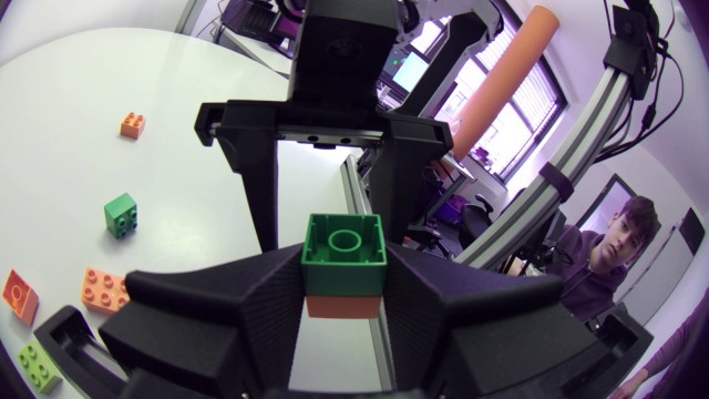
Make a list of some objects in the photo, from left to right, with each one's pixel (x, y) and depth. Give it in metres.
1. lime green toy brick: [343, 255], 0.098 m
2. computer monitor: [403, 68], 1.736 m
3. black office chair: [474, 218], 1.597 m
4. orange cylindrical tube: [504, 79], 1.827 m

